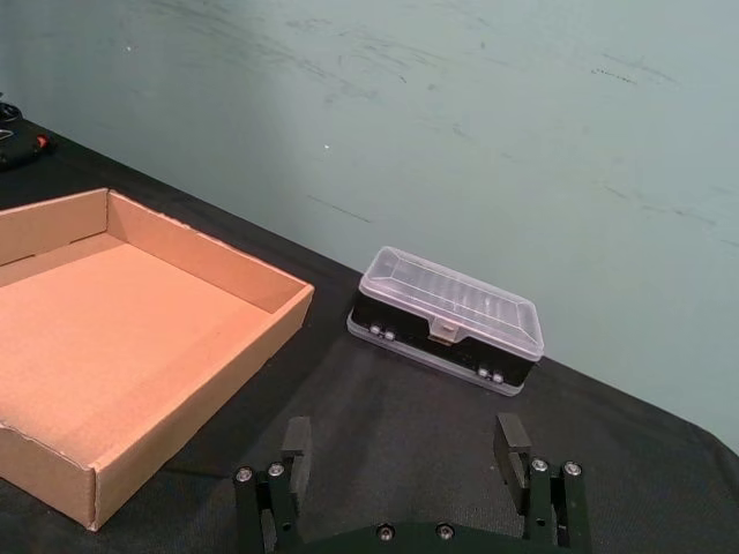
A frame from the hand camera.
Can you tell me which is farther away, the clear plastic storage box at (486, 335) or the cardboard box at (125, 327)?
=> The clear plastic storage box.
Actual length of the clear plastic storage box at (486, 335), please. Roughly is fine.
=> 15 centimeters.
